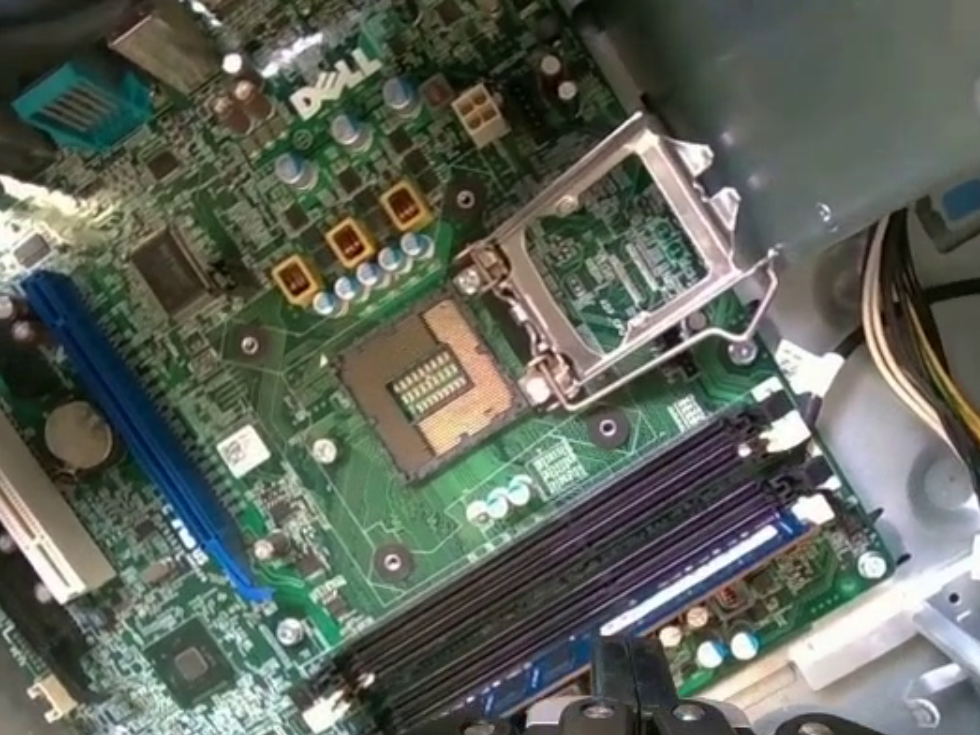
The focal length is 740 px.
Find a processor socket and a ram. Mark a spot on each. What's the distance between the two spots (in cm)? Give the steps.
Processor socket: pixel (431, 387), depth ≈ 21.2 cm
Ram: pixel (696, 580), depth ≈ 19.5 cm
Offset in the image plane ≈ 9.0 cm
Depth offset = 21.2 − 19.5 = 1.7 cm
Total distance = √(offset in the image plane² + depth offset²) = √(9.0² + 1.7²) = 9.2 cm
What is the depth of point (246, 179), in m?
0.21
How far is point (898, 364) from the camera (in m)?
0.21
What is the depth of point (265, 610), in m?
0.22
